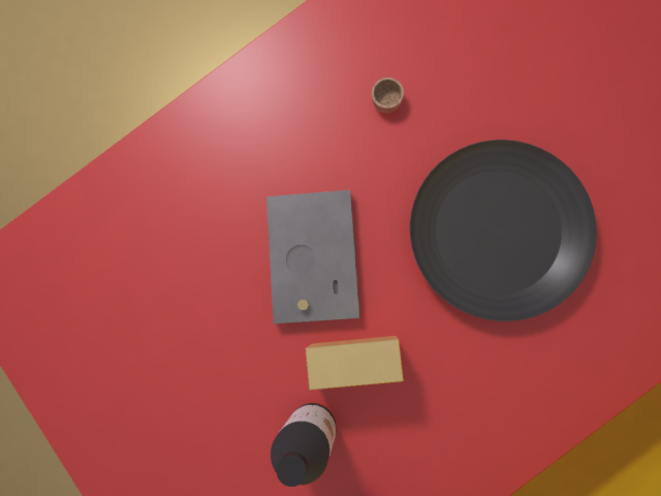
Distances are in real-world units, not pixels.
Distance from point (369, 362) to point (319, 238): 18.1 centimetres
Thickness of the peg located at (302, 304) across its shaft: 1.4 centimetres
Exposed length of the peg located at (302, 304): 1.1 centimetres
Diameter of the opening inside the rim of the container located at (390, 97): 3.7 centimetres
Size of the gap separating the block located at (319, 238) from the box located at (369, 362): 2.8 centimetres
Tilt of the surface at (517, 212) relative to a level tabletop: 0°
